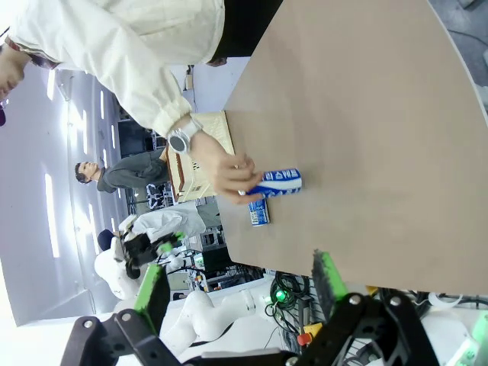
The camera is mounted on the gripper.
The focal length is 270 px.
Not the length, the width: how wide is the blue can located at 278,182 in cm?
5 cm
Let me know the depth of the blue can located at 278,182. Give it in cm.
55 cm
